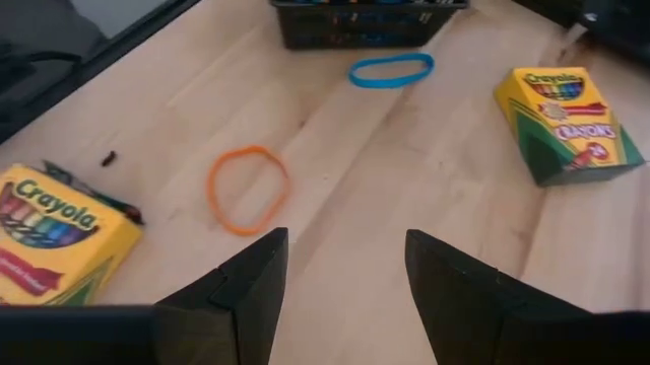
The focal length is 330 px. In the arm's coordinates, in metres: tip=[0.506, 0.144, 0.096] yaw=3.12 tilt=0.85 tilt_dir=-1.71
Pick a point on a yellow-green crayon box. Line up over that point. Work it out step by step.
Yellow-green crayon box: pixel (68, 237)
Spot straight below the gripper: (318, 291)
Error right in the picture: about -0.133 m
Error up in the picture: about 0.019 m
Picture right, in the arm's axes = (cos(yaw), sin(yaw)) = (cos(3.12), sin(3.12)) = (-1.000, 0.022)
Picture up, in the arm's axes = (-sin(yaw), cos(yaw)) = (-0.022, -1.000)
Move = error right * picture right + error up * picture up = -0.133 * (-1.000, 0.022) + 0.019 * (-0.022, -1.000) = (0.133, -0.022) m
New position = tip + move = (0.506, 0.144) + (0.133, -0.022) = (0.639, 0.122) m
Length of the move = sqrt(0.133^2 + (-0.022)^2) = 0.135 m
Lined up before the move (within 0.02 m)? 0.135 >= 0.02, so no
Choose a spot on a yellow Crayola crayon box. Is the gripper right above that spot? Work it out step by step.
Yellow Crayola crayon box: pixel (576, 146)
Spot straight below the gripper: (318, 291)
Error right in the picture: about 0.188 m
Error up in the picture: about 0.101 m
Picture right, in the arm's axes = (cos(yaw), sin(yaw)) = (cos(3.12), sin(3.12)) = (-1.000, 0.022)
Picture up, in the arm's axes = (-sin(yaw), cos(yaw)) = (-0.022, -1.000)
Move = error right * picture right + error up * picture up = 0.188 * (-1.000, 0.022) + 0.101 * (-0.022, -1.000) = (-0.190, -0.097) m
New position = tip + move = (0.506, 0.144) + (-0.190, -0.097) = (0.316, 0.047) m
Length of the move = sqrt((-0.190)^2 + (-0.097)^2) = 0.213 m
Lined up (within 0.02 m)? 0.213 >= 0.02, so no
